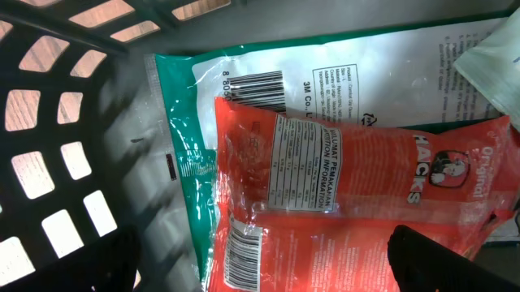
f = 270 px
(1) Relative to my fingertips, how far to the side is the red snack bag near column 323, row 182, in centimetres? Number only. Use signs: + is right.
Solution: +3
(2) Compute the distance from the fingertips to the white barcode label near column 244, row 238. (in centimetres) Number only.
Solution: 3
